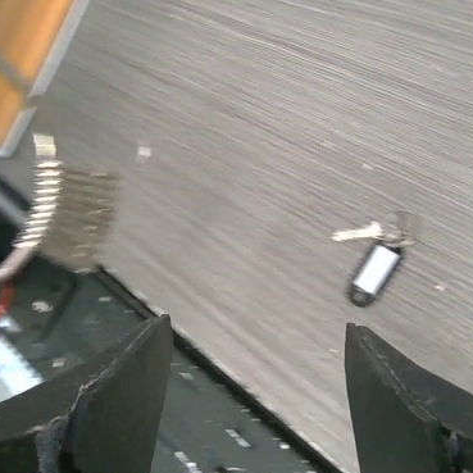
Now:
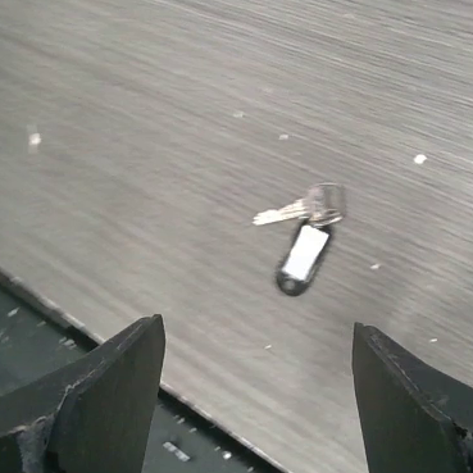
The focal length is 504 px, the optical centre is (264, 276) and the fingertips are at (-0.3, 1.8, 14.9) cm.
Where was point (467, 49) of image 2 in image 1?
out of view
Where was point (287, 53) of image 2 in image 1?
[377, 95]
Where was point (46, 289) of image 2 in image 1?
[137, 281]
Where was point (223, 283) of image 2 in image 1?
[298, 290]
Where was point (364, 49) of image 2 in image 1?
[446, 96]
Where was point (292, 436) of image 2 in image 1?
[348, 435]
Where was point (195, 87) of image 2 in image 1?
[290, 118]
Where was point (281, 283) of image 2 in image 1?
[351, 295]
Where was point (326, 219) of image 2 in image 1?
[398, 241]
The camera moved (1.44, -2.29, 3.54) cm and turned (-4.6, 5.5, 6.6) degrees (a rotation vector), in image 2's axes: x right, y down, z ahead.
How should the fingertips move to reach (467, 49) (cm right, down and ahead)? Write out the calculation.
In image 1: out of view, so can't triangulate
Depth: about 26.3 cm
Right of the camera: about 10.7 cm
Down from the camera: about -12.0 cm
From the fingertips = (right, down, depth) - fingertips = (10.7, -12.0, 26.3) - (-0.3, 1.8, 14.9) = (11.0, -13.8, 11.4) cm
Would closing now pinch that exact spot? no
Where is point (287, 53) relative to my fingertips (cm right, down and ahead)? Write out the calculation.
In image 1: (377, 95)
Lens distortion: small
With the camera's turn undone = (377, 95) rotated by (4.6, -5.5, -6.6) degrees = (306, 42)
Disparity in x = 306 - 287 = 19 px
Pixels from centre = 306 - 264 = 42 px
Depth = (focal length * move right - pixels from centre * move ahead) / disparity = (504 * 1.44 - 42 * 3.54) / 19 = (725.76 - 148.68) / 19 = 577.08 / 19 = 30.4 cm
Right of the camera = (x - centre x) * depth / focal length = (287 - 264) * 30.4 / 504 = 1.4 cm
Down from the camera = (y - centre y) * depth / focal length = (53 - 276) * 30.4 / 504 = -13.5 cm
From the fingertips = (right, down, depth) - fingertips = (1.4, -13.5, 30.4) - (-0.3, 1.8, 14.9) = (1.7, -15.3, 15.5) cm
Would closing now pinch that exact spot? no
